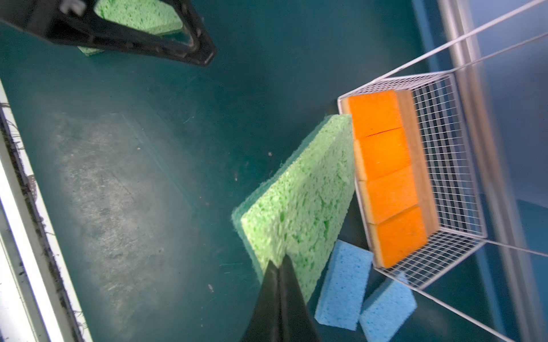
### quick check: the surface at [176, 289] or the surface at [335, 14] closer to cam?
the surface at [176, 289]

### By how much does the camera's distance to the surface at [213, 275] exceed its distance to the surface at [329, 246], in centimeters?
12.2cm

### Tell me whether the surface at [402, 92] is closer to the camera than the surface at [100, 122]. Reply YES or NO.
NO

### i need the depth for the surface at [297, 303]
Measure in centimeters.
6.5cm

